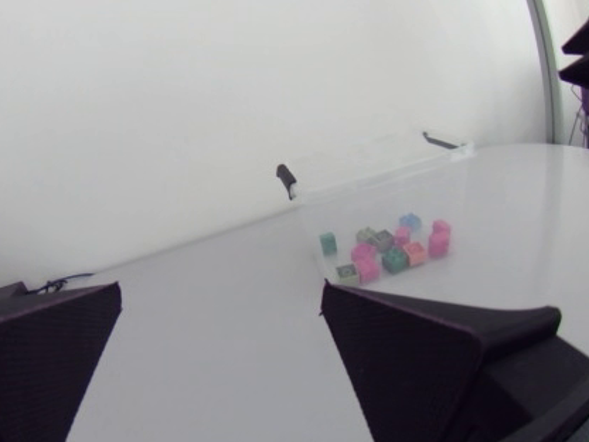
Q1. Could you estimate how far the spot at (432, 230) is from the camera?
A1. 44.4 cm from the camera.

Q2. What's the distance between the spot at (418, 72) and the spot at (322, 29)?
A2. That's roughly 31.3 cm.

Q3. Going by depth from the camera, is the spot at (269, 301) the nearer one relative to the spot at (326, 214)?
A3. nope

